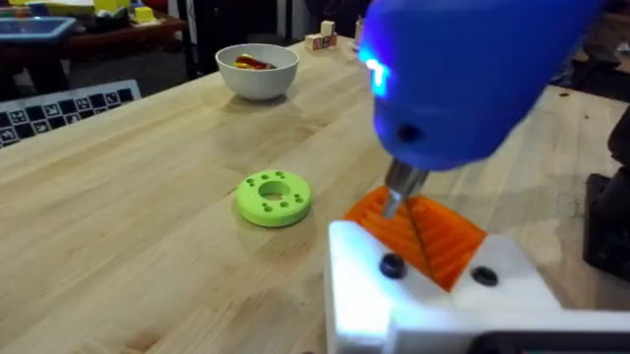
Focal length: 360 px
What would you say the width of the lime-green disc is? Give it in inches. Answer: 3.3 in
how far apart the white bowl located at <254, 84> and the lime-green disc located at <272, 192>
Give it in inches. Answer: 10.0 in
Tell me the distance from the camera to the white bowl. Give it in inches. Answer: 24.2 in
Report the depth value at the lime-green disc. Give it in inches. Answer: 17.4 in
